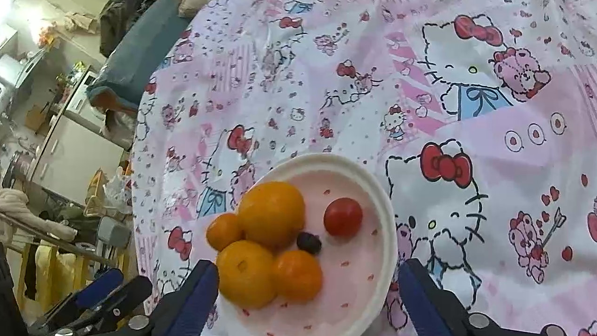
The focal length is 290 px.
1. Is the small orange at pixel (297, 272) too wide to grasp if the fingers open to 0.02 m?
(A) Yes
(B) No
A
2. What 3D move in camera directions (left/right, up/down, forward/back) takes the pink Hello Kitty cloth at pixel (492, 50) to the position of the dark blueberry at pixel (308, 243)?
(A) right by 0.174 m, then up by 0.177 m, then forward by 0.041 m
(B) left by 0.174 m, then up by 0.177 m, then forward by 0.041 m
(C) left by 0.174 m, then down by 0.177 m, then forward by 0.041 m
(D) right by 0.174 m, then down by 0.177 m, then forward by 0.041 m
C
3. Across the image, toward the small orange at pixel (297, 272), which way does the pink Hello Kitty cloth at pixel (492, 50) need to go? Left or right?
(A) right
(B) left
B
4. camera frame: the location of the red tomato at pixel (342, 220) relative to the dark blueberry at pixel (308, 243), as left/right, up/down, forward/back distances?
(A) right by 0.027 m, then down by 0.022 m, then back by 0.018 m
(B) right by 0.027 m, then up by 0.022 m, then back by 0.018 m
(C) left by 0.027 m, then up by 0.022 m, then back by 0.018 m
(D) left by 0.027 m, then down by 0.022 m, then back by 0.018 m
B
5. Estimate the width of the red tomato at pixel (342, 220): is it above 0.066 m?
(A) Yes
(B) No
B
6. To reach the red tomato at pixel (342, 220) in this image, which way should the small orange at pixel (297, 272) go vertically?
(A) down
(B) up
B
